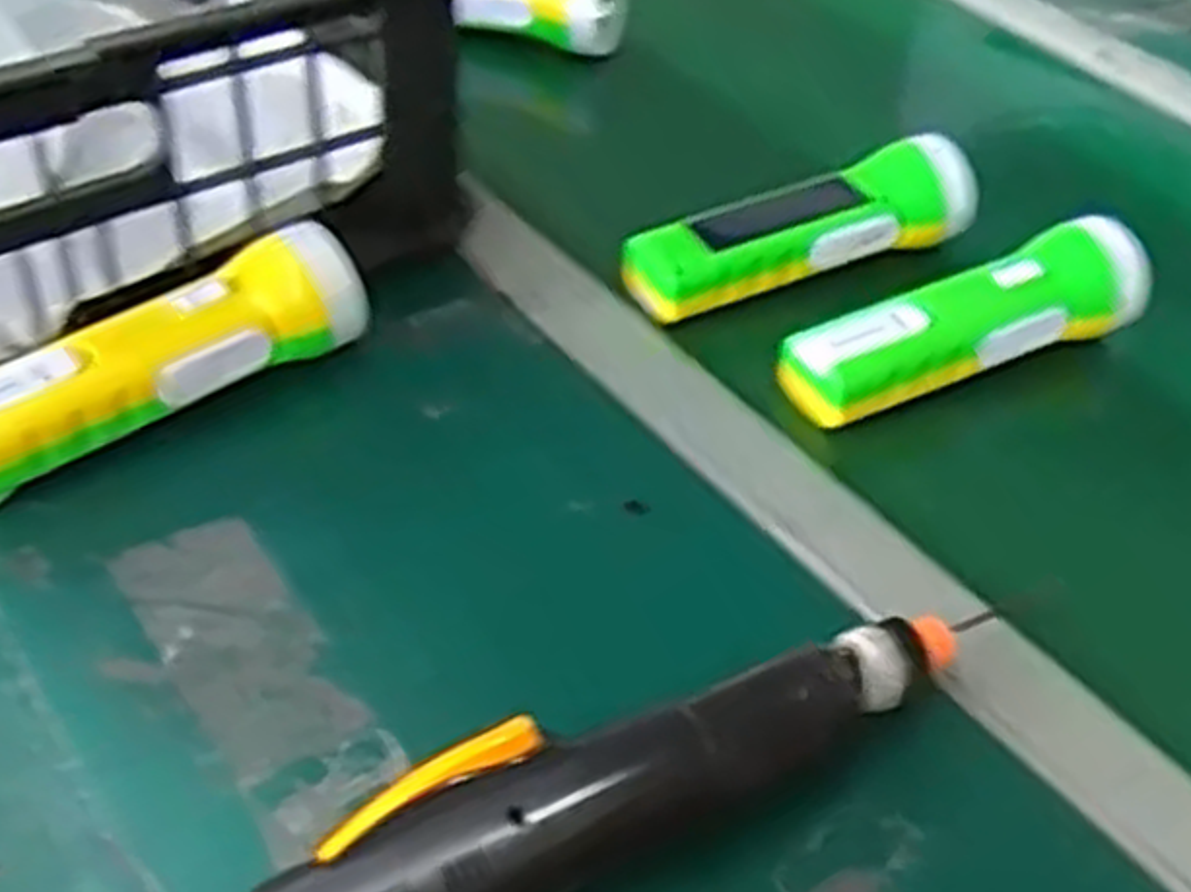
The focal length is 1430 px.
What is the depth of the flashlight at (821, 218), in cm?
68.7
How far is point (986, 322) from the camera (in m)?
0.618
